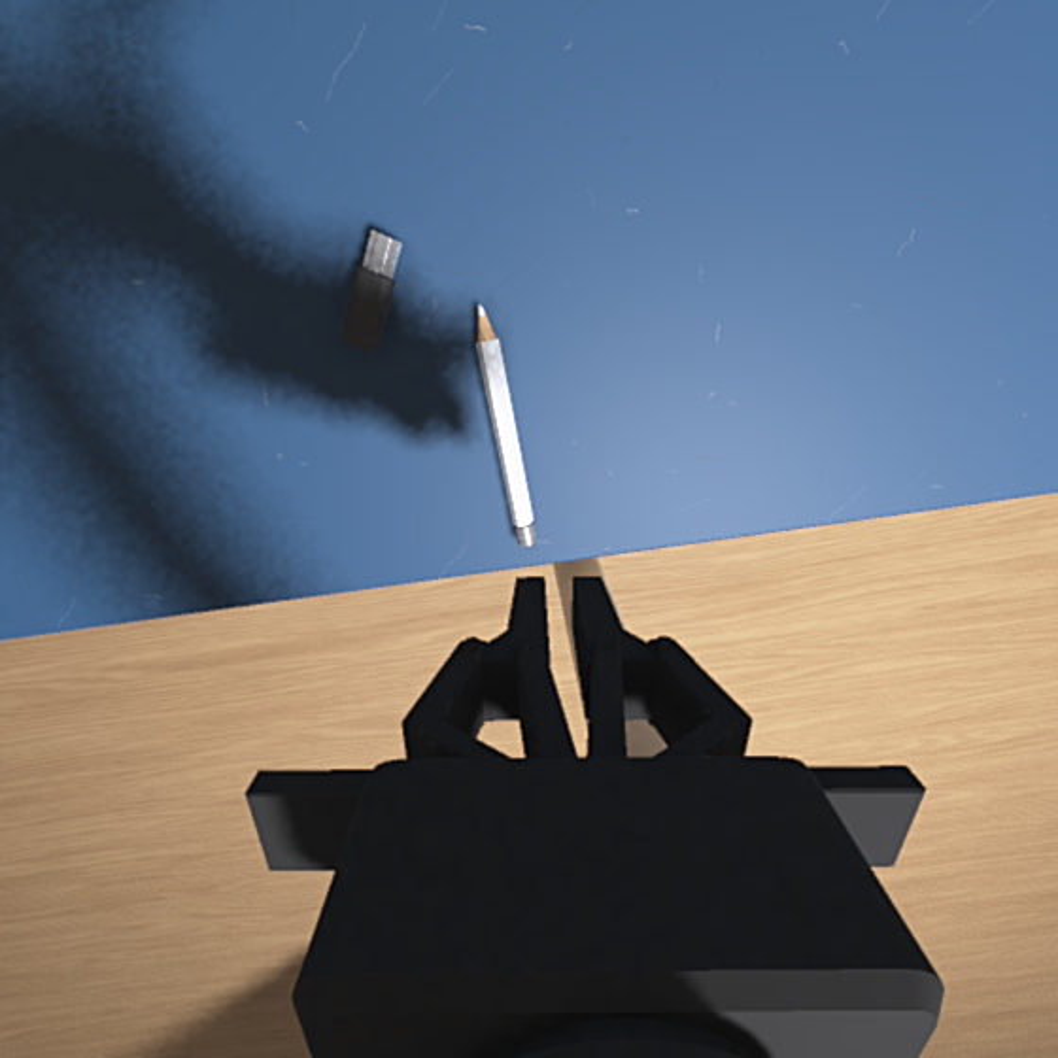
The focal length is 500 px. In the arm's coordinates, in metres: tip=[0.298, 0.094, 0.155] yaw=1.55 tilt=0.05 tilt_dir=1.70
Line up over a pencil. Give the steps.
Pencil: at (505, 429)
Going straight down, the gripper lands at: (538, 497)
Gap right in the picture ≈ -0.017 m
Gap up in the picture ≈ 0.039 m
Picture right, in the arm's axes = (cos(yaw), sin(yaw)) = (cos(1.55), sin(1.55)) = (0.021, 1.000)
Picture up, in the arm's axes = (-sin(yaw), cos(yaw)) = (-1.000, 0.021)
Move = gap right × picture right + gap up × picture up = -0.017 × (0.021, 1.000) + 0.039 × (-1.000, 0.021) = (-0.039, -0.016) m
Target = tip + move = (0.298, 0.094) + (-0.039, -0.016) = (0.259, 0.078) m
Length of the move = √((-0.039)² + (-0.016)²) = 0.042 m
Lined up before moving (within 0.02 m)? 0.042 ≥ 0.02, so no
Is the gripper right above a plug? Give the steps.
Plug: at (371, 293)
Going straight down, the gripper lands at: (538, 497)
Gap right in the picture ≈ -0.073 m
Gap up in the picture ≈ 0.100 m
Picture right, in the arm's axes = (cos(yaw), sin(yaw)) = (cos(1.55), sin(1.55)) = (0.021, 1.000)
Picture up, in the arm's axes = (-sin(yaw), cos(yaw)) = (-1.000, 0.021)
Move = gap right × picture right + gap up × picture up = -0.073 × (0.021, 1.000) + 0.100 × (-1.000, 0.021) = (-0.102, -0.071) m
Target = tip + move = (0.298, 0.094) + (-0.102, -0.071) = (0.196, 0.023) m
Length of the move = √((-0.102)² + (-0.071)²) = 0.124 m
Lined up (within 0.02 m)? 0.124 ≥ 0.02, so no
